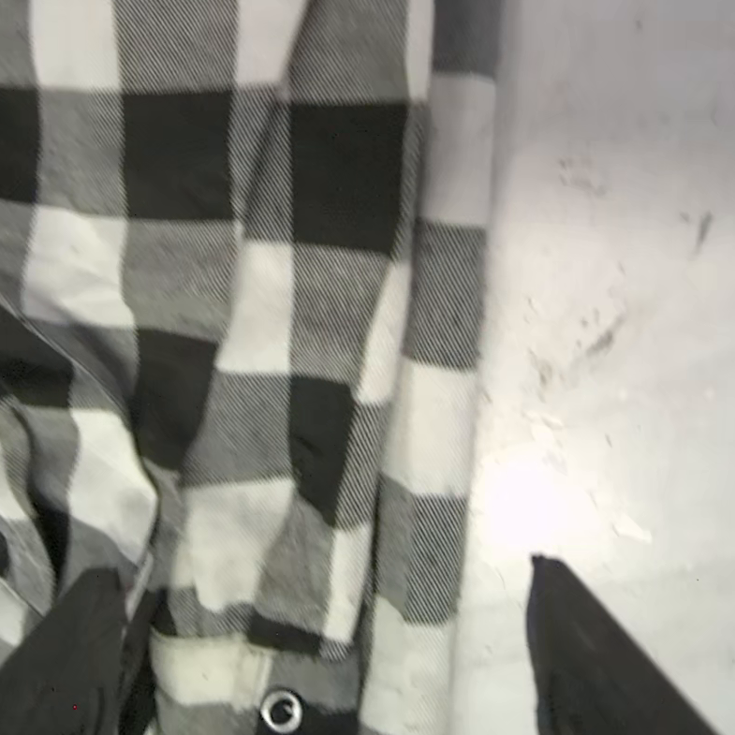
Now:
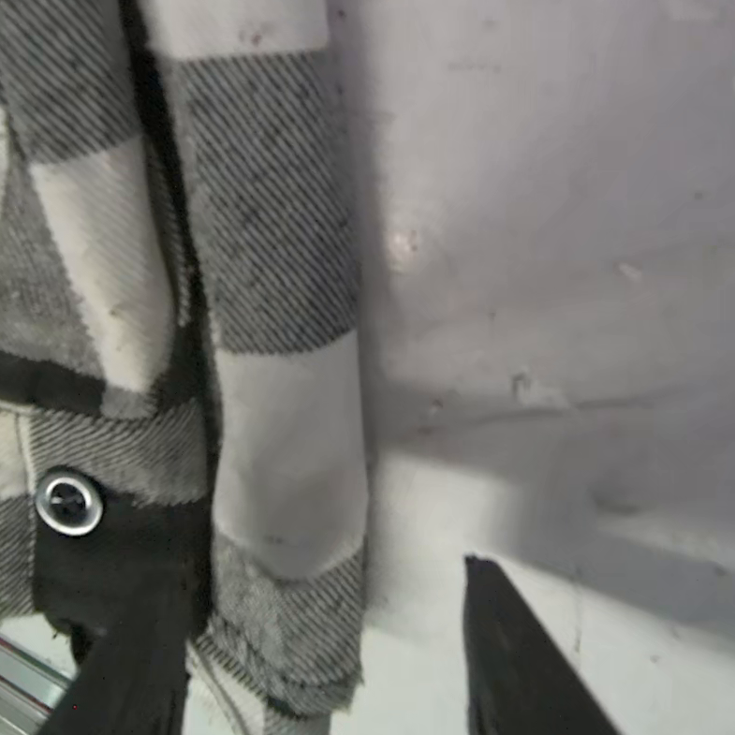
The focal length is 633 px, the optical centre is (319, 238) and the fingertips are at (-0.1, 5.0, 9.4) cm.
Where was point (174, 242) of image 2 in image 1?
[368, 561]
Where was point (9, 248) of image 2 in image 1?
[281, 558]
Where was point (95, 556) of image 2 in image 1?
out of view
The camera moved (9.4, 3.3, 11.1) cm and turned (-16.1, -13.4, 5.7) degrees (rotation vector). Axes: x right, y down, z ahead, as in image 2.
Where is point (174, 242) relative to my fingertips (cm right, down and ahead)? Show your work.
Match in image 1: (368, 561)
Lens distortion: small
Corrected for the turn = (368, 561) rotated by (16.1, 13.4, -5.7) degrees = (533, 357)
Shift in x = 533 − 174 = 359 px
Pixels from centre = 533 − 319 = 214 px
Depth = (focal length × move right − pixels from centre × move ahead) ÷ shift = (633 × 9.4 − 214 × 11.1) ÷ 359 = (5950.2 − 2375.4) ÷ 359 = 3574.8 ÷ 359 = 10.0 cm
Right of the camera = (x − centre x) × depth ÷ focal length = (174 − 319) × 10.0 ÷ 633 = -2.3 cm
Down from the camera = (y − centre y) × depth ÷ focal length = (242 − 238) × 10.0 ÷ 633 = 0.1 cm
Offset = (right, down, depth) − fingertips = (-2.3, 0.1, 10.0) − (-0.1, 5.0, 9.4) = (-2.2, -4.9, 0.6) cm
Between the fingers? no
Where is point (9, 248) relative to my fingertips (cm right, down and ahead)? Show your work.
Match in image 1: (281, 558)
Lens distortion: small
Corrected for the turn = (281, 558) rotated by (16.1, 13.4, -5.7) degrees = (449, 356)
Shift in x = 449 − 9 = 440 px
Pixels from centre = 449 − 319 = 130 px
Depth = (focal length × move right − pixels from centre × move ahead) ÷ shift = (633 × 9.4 − 130 × 11.1) ÷ 440 = (5950.2 − 1443) ÷ 440 = 4507.2 ÷ 440 = 10.2 cm
Right of the camera = (x − centre x) × depth ÷ focal length = (9 − 319) × 10.2 ÷ 633 = -5.0 cm
Down from the camera = (y − centre y) × depth ÷ focal length = (248 − 238) × 10.2 ÷ 633 = 0.2 cm
Offset = (right, down, depth) − fingertips = (-5.0, 0.2, 10.2) − (-0.1, 5.0, 9.4) = (-4.9, -4.8, 0.8) cm
Between the fingers? no
